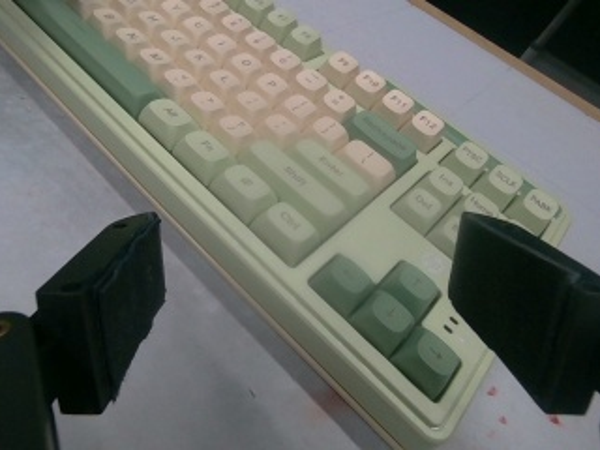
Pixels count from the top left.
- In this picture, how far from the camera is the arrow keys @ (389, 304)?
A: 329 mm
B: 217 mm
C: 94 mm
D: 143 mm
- D: 143 mm
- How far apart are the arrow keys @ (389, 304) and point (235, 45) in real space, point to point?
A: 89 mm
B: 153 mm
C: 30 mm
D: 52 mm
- B: 153 mm
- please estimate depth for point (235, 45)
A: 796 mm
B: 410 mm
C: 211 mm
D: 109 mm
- C: 211 mm
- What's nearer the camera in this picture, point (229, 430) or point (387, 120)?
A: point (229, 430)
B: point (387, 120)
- A: point (229, 430)
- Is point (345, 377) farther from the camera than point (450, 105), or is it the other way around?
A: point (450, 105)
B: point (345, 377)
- A: point (450, 105)
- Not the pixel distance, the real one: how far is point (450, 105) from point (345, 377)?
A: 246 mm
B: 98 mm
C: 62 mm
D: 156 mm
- A: 246 mm
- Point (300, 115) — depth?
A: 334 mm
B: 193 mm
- B: 193 mm
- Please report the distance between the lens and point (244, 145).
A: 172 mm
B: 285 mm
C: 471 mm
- A: 172 mm
